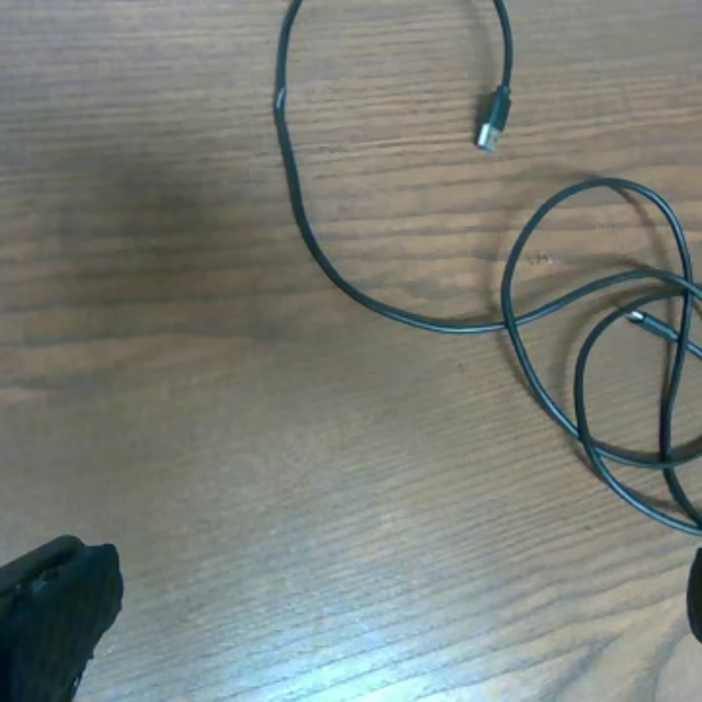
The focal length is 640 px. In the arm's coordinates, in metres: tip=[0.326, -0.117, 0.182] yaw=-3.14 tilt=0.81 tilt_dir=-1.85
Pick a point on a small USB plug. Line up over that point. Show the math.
Small USB plug: pixel (498, 110)
Spot straight below the gripper: (280, 563)
Error right in the picture ≈ 0.099 m
Error up in the picture ≈ 0.240 m
Picture right, in the arm's axes = (cos(yaw), sin(yaw)) = (cos(-3.14), sin(-3.14)) = (-1.000, -0.002)
Picture up, in the arm's axes = (-sin(yaw), cos(yaw)) = (0.002, -1.000)
Move = error right · picture right + error up · picture up = 0.099 · (-1.000, -0.002) + 0.240 · (0.002, -1.000) = (-0.099, -0.240) m
New position = tip + move = (0.326, -0.117) + (-0.099, -0.240) = (0.227, -0.357) m
Length of the move = √((-0.099)² + (-0.240)²) = 0.260 m
Lined up to begin with (within 0.02 m)? 0.260 ≥ 0.02, so no
